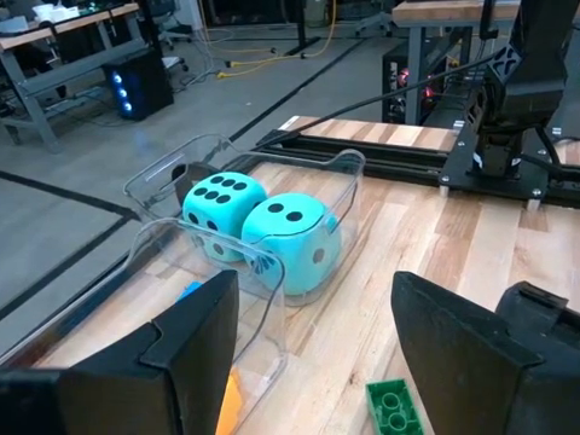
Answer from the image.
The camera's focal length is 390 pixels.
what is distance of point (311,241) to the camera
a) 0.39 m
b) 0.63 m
a
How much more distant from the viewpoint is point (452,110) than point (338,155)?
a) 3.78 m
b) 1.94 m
b
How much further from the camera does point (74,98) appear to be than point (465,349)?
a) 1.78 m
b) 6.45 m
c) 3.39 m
c
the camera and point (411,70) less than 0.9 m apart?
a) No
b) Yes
a
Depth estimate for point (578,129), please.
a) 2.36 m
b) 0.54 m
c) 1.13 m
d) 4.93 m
a
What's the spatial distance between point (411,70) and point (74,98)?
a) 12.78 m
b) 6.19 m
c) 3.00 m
c
